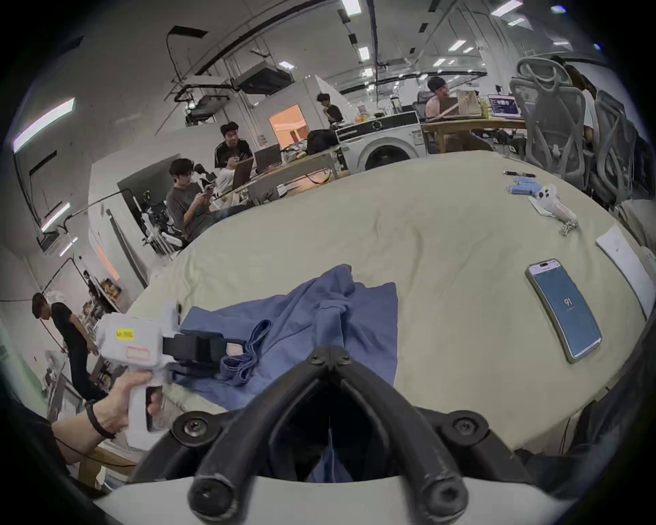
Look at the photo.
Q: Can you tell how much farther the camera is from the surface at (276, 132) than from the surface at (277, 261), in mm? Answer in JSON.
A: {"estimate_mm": 4817}
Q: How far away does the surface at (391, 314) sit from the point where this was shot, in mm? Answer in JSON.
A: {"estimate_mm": 220}
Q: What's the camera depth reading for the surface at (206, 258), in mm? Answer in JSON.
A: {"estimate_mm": 694}
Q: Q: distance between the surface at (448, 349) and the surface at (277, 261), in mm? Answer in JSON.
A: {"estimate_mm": 379}
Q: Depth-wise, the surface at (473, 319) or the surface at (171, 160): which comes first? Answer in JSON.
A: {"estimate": "surface at (473, 319)"}
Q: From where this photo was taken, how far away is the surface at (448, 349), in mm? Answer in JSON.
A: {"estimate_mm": 164}
